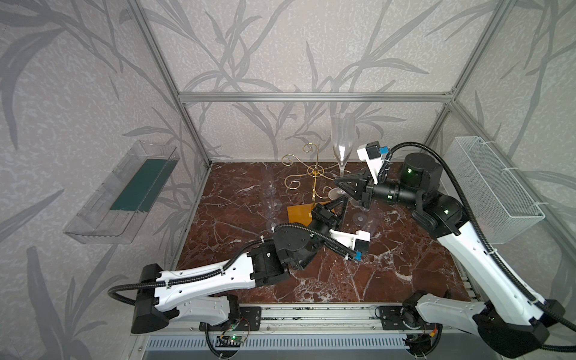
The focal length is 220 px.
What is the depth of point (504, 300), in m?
0.393
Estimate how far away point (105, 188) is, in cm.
63.7
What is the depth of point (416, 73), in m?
0.919
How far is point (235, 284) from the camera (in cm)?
45.0
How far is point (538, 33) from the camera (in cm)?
64.6
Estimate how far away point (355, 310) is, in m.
0.786
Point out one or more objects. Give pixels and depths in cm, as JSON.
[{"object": "green circuit board", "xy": [237, 338], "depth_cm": 71.5}, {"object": "aluminium frame crossbar", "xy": [438, 96], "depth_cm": 96.0}]
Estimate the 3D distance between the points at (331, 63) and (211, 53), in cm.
46.8
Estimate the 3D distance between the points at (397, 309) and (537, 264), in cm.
42.8
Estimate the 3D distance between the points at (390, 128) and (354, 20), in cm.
53.5
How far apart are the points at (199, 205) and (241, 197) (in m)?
0.197
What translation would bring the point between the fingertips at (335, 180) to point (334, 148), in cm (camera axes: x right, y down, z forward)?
-0.8, -7.7, -5.1
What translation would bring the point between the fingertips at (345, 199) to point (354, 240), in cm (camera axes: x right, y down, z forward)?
0.3, 8.4, -8.2
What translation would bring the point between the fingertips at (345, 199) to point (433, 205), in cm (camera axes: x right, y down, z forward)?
15.4, 0.4, -12.1
